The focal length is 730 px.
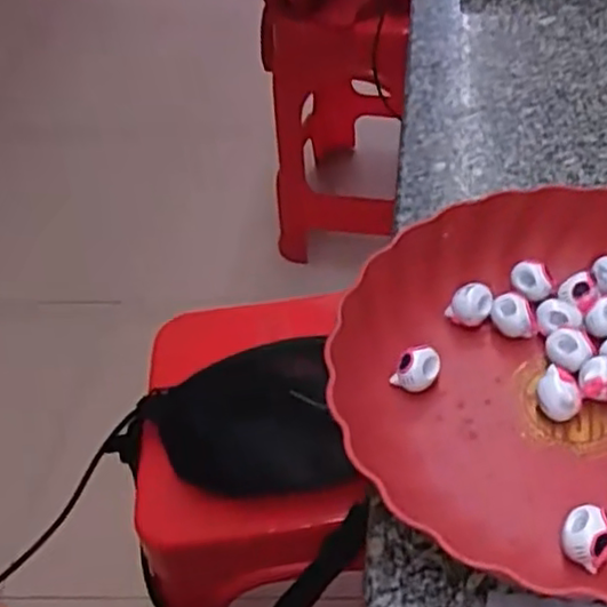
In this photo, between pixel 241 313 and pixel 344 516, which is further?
pixel 241 313

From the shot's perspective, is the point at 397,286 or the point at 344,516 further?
the point at 344,516

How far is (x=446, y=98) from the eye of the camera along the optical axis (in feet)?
2.002

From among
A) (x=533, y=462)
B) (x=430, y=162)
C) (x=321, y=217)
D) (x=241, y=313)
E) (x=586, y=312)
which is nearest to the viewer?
(x=533, y=462)

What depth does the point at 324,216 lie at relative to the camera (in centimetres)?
162.5

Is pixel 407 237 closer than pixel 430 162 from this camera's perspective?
Yes

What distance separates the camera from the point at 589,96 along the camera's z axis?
58.7 cm

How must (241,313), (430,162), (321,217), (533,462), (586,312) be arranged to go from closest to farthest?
1. (533,462)
2. (586,312)
3. (430,162)
4. (241,313)
5. (321,217)

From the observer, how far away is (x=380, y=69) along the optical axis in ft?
4.442

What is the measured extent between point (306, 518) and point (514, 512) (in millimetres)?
334

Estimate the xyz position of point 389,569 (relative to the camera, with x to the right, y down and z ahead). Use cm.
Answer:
(3.9, 12.1, 32.5)

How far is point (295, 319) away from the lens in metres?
0.856

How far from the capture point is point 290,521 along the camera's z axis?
643mm

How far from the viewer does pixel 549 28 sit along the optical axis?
2.258ft

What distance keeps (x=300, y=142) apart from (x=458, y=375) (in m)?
1.651

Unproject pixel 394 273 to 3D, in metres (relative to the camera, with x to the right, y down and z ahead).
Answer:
(0.052, -0.016, 0.409)

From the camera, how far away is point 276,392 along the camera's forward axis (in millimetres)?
652

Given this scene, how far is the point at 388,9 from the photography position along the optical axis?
1.286m

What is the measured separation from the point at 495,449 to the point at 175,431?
0.393m

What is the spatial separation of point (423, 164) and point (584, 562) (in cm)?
33.2

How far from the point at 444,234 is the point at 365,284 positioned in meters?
0.066

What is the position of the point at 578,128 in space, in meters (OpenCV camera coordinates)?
(0.216, -0.137, 0.555)

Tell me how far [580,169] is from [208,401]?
0.373 m
